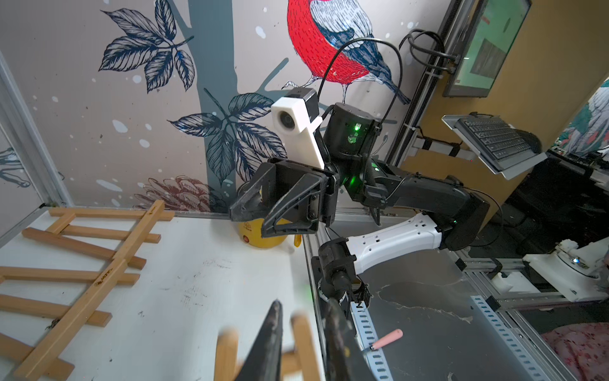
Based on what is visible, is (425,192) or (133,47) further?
(133,47)

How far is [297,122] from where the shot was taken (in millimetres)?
212

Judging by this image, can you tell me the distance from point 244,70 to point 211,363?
56.5 centimetres

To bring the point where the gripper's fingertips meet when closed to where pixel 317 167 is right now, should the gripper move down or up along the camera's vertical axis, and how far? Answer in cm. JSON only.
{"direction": "up", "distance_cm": 7.1}

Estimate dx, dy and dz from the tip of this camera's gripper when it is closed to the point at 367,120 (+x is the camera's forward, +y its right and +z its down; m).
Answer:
(0.189, 0.086, -0.132)

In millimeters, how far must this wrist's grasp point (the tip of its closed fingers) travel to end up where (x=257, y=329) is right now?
433

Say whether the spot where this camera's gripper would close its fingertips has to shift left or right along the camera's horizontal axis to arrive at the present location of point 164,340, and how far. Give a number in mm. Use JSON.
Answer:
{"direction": "left", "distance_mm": 261}

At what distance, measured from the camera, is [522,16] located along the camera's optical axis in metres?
0.564

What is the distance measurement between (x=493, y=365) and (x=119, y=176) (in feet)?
3.441

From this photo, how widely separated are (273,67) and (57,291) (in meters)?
0.633

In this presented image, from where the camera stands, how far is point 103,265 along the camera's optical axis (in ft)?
1.607

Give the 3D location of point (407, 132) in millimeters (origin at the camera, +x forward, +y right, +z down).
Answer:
(655, 320, -153)

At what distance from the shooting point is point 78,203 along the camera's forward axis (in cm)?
66.4

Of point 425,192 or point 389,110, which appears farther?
point 389,110

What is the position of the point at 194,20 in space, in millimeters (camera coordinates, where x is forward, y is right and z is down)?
(432, -220, -315)

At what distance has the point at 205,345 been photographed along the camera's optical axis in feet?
1.343

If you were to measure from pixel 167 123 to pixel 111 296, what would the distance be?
1.255ft

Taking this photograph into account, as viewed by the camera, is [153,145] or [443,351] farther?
[153,145]

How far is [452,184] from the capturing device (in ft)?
1.417

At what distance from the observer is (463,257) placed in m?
0.725

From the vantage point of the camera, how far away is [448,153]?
71.6 centimetres

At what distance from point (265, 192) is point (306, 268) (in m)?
0.390

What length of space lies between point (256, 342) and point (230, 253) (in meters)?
0.556

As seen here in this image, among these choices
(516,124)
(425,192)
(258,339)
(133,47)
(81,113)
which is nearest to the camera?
(258,339)

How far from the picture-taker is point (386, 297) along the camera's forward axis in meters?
0.561

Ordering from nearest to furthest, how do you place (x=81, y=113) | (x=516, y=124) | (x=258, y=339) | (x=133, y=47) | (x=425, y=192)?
(x=258, y=339)
(x=425, y=192)
(x=133, y=47)
(x=81, y=113)
(x=516, y=124)

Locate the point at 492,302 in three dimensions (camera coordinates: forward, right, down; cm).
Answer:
(59.5, 52.8, 30.3)
